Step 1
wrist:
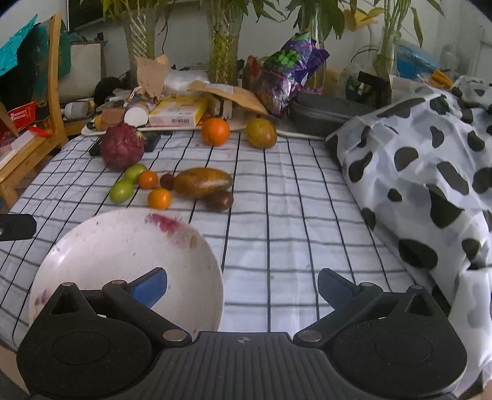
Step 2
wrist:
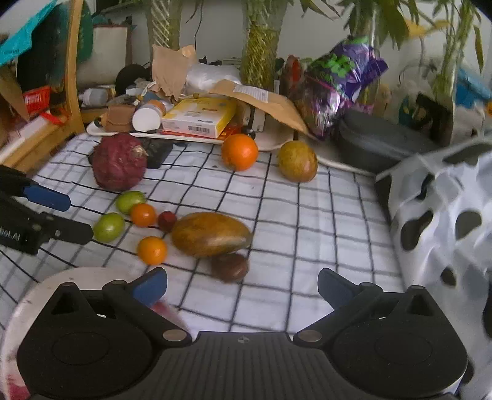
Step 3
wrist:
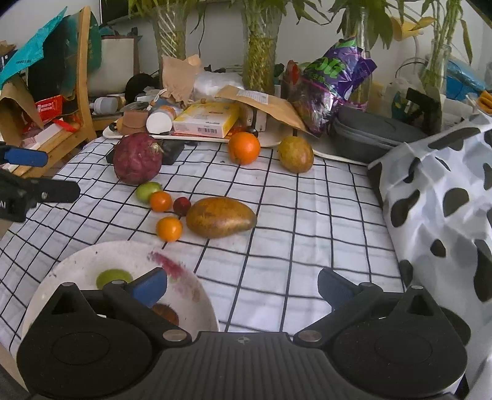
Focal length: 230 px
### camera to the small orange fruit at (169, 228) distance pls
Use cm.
24.6 cm

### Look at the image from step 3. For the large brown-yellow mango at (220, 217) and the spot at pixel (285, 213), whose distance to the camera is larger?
the spot at pixel (285, 213)

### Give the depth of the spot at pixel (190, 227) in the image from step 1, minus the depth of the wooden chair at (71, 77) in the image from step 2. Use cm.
-32.6 cm

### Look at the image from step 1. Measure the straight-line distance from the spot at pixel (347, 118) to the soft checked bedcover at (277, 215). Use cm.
25.6 cm

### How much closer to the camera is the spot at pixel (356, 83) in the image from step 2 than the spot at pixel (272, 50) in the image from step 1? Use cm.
54.6 cm

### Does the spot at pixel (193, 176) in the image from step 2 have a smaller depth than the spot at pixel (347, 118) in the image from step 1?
yes

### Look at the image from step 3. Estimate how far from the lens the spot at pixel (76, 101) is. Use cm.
64.8 cm

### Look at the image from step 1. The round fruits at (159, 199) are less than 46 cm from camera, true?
yes

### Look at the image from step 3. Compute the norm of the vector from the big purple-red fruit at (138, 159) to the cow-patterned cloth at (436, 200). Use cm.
41.0 cm

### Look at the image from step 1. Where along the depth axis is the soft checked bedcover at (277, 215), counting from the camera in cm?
28.7 cm

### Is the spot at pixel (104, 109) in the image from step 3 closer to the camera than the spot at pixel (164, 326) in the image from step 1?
no

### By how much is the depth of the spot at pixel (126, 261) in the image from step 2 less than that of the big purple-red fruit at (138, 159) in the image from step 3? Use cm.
7.6 cm

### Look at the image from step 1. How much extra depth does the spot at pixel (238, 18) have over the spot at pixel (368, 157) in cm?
8.1 cm

